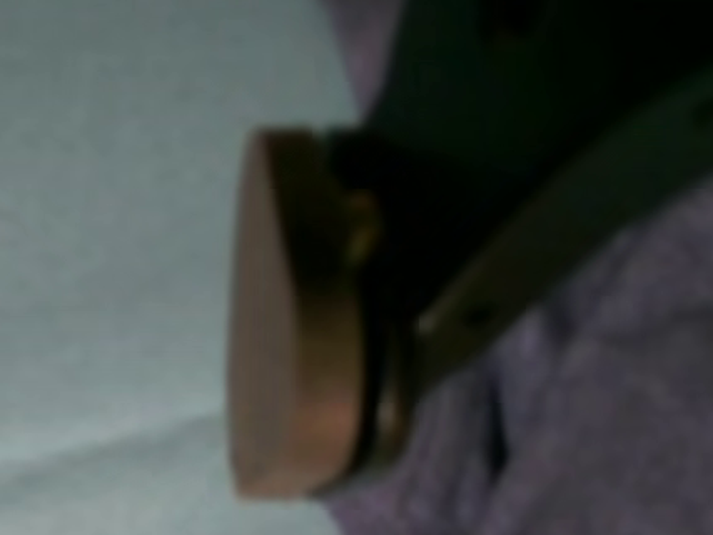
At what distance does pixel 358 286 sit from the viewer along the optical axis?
8.0 cm

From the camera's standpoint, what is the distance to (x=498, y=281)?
74 mm

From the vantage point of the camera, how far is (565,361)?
20.9 centimetres

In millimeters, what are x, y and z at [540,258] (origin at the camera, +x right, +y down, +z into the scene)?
(13, 0, 72)

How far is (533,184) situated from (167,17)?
17.6cm

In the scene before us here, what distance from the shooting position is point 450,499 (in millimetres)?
215

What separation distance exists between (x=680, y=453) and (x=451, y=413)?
4.4 cm

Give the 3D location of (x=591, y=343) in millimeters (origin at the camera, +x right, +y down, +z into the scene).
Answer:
(48, 17, 209)

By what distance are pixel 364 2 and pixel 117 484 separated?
130 millimetres

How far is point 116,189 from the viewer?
0.222 metres

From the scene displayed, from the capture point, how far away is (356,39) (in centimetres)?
21.6

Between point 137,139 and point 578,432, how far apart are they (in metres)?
0.120

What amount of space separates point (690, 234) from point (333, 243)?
5.71 inches

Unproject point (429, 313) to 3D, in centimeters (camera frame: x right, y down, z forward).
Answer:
(0.6, 0.4, 7.7)

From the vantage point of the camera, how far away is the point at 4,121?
0.219 m

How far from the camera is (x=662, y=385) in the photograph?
20.7cm

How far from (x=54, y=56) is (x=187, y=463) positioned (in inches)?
4.31

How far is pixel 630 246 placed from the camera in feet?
0.697
